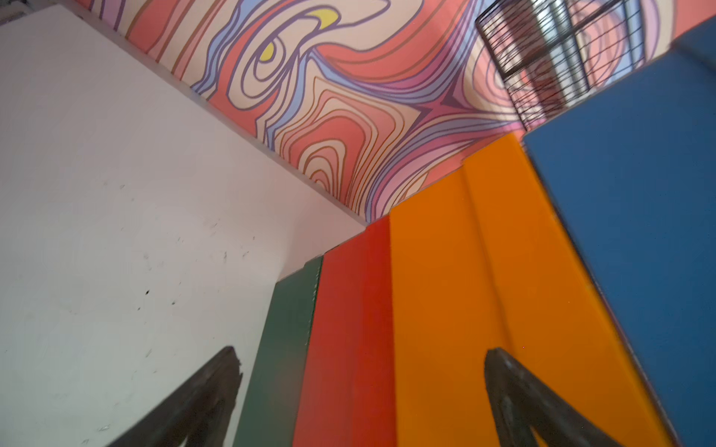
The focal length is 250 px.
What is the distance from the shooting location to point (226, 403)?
0.086 m

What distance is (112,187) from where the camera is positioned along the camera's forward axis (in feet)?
0.953

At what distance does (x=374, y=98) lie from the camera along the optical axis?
0.437m

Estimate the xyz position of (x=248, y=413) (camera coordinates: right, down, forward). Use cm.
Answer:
(-12.7, 20.7, 28.4)

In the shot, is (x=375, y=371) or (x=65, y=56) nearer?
(x=375, y=371)

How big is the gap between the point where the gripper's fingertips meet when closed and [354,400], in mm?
119

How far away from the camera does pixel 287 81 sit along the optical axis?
422mm

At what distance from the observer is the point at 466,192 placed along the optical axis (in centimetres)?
19.1

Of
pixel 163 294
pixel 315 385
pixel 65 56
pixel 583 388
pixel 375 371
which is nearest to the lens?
pixel 583 388

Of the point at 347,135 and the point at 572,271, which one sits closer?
the point at 572,271

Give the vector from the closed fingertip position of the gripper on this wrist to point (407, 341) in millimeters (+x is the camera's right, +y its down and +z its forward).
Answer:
(34, 29, 79)

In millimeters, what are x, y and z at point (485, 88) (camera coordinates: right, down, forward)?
(211, -205, 416)

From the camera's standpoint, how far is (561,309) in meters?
0.119

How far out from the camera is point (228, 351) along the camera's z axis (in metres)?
0.089

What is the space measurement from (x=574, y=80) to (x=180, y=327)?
1.965ft

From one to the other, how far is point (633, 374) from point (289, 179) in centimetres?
48.7

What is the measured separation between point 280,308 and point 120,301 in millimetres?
166

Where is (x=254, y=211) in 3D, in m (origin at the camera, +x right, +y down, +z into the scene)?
(-0.173, -0.014, 0.411)

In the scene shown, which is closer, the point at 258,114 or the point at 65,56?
the point at 65,56

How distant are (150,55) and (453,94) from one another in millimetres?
498

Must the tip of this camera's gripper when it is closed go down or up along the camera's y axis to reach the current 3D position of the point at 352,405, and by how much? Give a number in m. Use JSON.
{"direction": "down", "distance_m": 0.080}

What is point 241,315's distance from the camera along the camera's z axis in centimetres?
33.5

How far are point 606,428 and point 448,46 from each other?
1.403 ft

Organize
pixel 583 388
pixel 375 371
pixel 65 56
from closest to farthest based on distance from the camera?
1. pixel 583 388
2. pixel 375 371
3. pixel 65 56

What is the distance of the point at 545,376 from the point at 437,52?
1.345 feet

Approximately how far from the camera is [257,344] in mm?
336

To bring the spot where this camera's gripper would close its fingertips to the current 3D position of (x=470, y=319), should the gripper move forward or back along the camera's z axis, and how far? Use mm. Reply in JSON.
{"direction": "forward", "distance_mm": 54}
